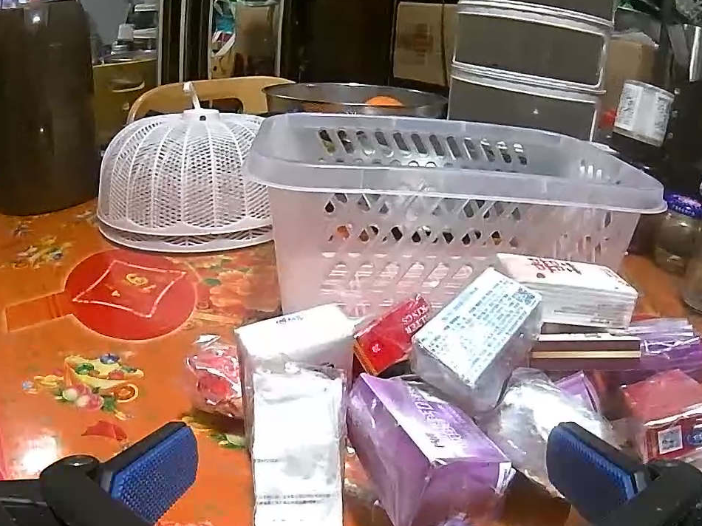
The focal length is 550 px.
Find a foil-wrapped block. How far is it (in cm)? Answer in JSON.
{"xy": [434, 469], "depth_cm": 17.9}
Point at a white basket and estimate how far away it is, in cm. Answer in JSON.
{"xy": [385, 209], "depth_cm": 32.8}
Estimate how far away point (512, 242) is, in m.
0.347
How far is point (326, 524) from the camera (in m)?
0.206
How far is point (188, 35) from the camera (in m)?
1.112
